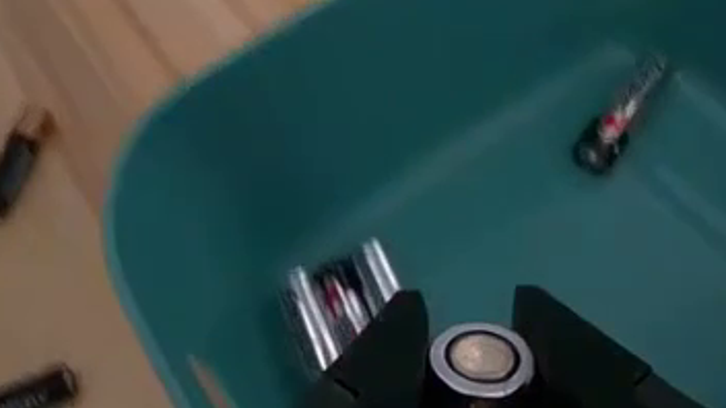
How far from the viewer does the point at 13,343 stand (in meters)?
0.212

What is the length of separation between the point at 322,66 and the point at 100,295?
4.22 inches

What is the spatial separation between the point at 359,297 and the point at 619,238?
8.4 cm

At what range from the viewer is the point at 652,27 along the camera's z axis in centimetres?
22.8

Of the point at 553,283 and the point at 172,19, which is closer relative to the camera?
the point at 553,283

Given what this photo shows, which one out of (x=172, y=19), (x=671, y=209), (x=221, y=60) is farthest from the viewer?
(x=172, y=19)

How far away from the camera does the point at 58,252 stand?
226 mm

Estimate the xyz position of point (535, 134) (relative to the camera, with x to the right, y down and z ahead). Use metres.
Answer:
(0.059, -0.024, 0.228)

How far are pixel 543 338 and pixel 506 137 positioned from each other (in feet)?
0.499

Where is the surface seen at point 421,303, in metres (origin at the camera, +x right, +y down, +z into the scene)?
(0.009, 0.015, 0.100)

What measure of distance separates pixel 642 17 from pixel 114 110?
19.2cm

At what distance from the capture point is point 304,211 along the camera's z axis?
0.672ft

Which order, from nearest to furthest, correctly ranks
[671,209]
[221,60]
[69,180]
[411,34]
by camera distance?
[221,60] → [411,34] → [671,209] → [69,180]

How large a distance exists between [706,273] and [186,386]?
0.157 m

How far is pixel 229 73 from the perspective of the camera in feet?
0.517

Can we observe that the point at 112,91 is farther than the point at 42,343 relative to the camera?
Yes

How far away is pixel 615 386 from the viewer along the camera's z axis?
0.228ft

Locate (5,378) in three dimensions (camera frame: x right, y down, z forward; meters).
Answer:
(-0.108, 0.053, 0.207)

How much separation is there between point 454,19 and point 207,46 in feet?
0.372

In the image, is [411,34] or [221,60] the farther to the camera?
[411,34]

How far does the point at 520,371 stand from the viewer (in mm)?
82

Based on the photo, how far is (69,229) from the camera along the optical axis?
0.230 metres

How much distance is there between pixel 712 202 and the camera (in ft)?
0.691
